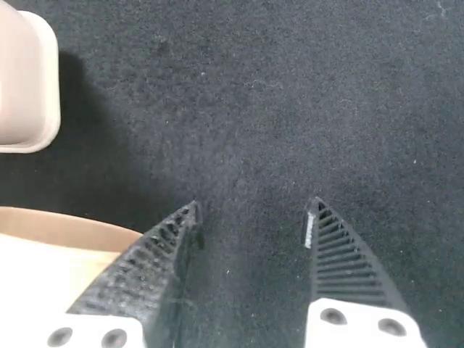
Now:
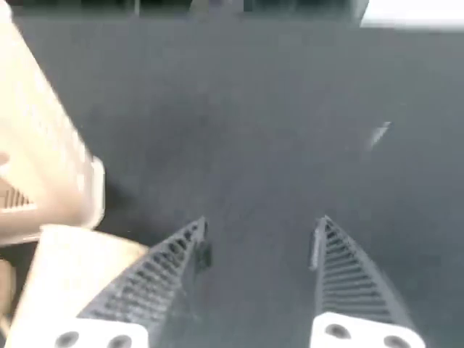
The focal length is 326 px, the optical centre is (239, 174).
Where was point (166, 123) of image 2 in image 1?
[195, 33]
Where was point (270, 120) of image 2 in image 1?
[360, 33]
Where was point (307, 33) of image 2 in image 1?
out of view
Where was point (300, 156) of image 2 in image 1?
[408, 96]
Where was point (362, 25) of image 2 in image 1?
out of view
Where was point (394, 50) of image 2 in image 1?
out of view
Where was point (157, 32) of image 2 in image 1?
out of view
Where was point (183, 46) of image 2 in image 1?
out of view
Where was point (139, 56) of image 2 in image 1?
out of view
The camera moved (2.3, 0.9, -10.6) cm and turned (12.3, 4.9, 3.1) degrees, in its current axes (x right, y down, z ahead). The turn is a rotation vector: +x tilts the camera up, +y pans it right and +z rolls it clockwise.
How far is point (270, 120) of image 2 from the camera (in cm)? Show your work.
Same point in image 1: (360, 33)
Lens distortion: small
Without the rotation = (360, 33) rotated by (-12.3, -4.9, -3.1) degrees = (317, 108)
Parallax in x = 317 - 270 = 47 px
Pixels from centre = 317 - 239 = 78 px
Depth = (focal length * move right - pixels from centre * move ahead) / parallax = (326 * 2.3 - 78 * (-10.6)) / 47 = (749.8 - (-826.8)) / 47 = 1576.6 / 47 = 33.5 cm
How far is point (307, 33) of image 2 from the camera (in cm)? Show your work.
Same point in image 1: out of view, so can't triangulate
Estimated depth: about 39.3 cm
